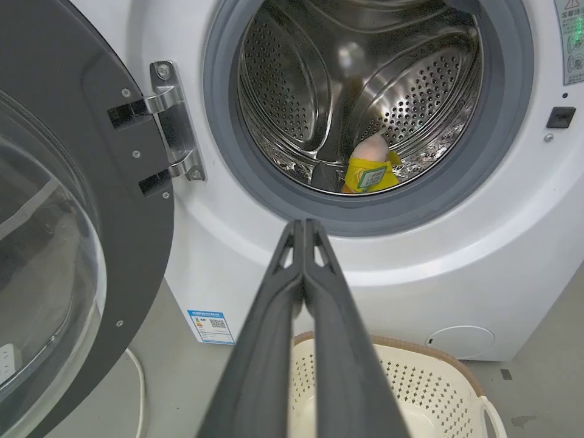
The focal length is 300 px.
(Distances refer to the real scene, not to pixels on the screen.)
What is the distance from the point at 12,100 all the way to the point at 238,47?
203 millimetres

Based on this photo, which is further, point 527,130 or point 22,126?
point 527,130

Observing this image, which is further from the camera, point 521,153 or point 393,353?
point 393,353

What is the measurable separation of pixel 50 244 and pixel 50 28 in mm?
181

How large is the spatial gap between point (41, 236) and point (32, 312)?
9.8 cm

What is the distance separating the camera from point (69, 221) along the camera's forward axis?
0.277 m

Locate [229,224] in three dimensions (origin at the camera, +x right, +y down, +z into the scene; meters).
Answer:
(-0.092, 0.010, 0.454)

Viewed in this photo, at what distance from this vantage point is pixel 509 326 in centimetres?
46.0

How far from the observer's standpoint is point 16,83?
0.243 meters

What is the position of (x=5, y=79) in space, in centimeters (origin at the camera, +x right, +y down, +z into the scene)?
(-21.9, -10.7, 23.8)

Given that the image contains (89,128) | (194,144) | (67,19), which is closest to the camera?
(67,19)

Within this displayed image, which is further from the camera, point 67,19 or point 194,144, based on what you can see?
point 194,144

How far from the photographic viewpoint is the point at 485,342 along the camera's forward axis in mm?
492

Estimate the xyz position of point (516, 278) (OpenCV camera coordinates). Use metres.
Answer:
(0.318, 0.085, 0.396)

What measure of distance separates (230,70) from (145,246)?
22.1cm

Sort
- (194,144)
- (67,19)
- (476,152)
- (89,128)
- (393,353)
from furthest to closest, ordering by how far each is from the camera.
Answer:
(393,353), (194,144), (476,152), (89,128), (67,19)

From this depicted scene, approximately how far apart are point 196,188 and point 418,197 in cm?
30.2

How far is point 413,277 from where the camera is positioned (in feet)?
1.394

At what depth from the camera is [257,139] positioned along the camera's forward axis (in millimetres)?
431

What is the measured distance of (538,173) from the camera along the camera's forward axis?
12.90 inches

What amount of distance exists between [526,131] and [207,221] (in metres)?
0.413

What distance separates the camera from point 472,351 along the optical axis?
512 mm

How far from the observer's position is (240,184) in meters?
0.414
